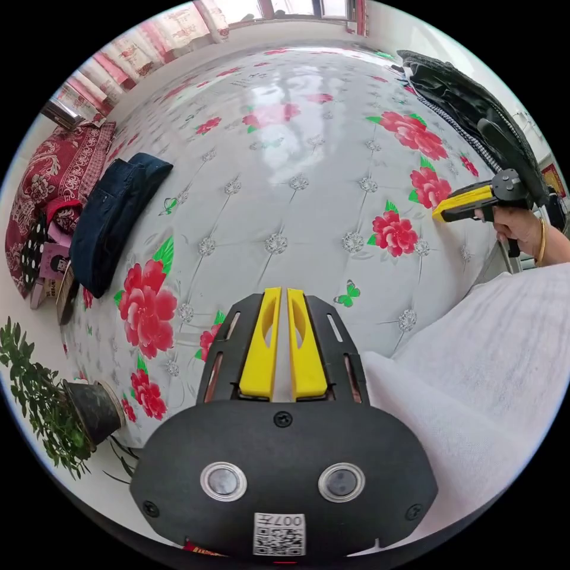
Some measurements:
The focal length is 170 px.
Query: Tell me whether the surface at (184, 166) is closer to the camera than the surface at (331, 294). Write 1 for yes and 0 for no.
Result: 0
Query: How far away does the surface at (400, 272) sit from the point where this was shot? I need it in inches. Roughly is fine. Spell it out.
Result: nine inches
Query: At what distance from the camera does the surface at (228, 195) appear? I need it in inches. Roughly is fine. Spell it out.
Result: eleven inches
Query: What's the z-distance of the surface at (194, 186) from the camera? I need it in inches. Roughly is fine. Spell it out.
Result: twelve inches
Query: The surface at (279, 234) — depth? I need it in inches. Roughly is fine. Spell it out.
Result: eleven inches
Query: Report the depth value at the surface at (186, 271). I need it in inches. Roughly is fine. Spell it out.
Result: eleven inches
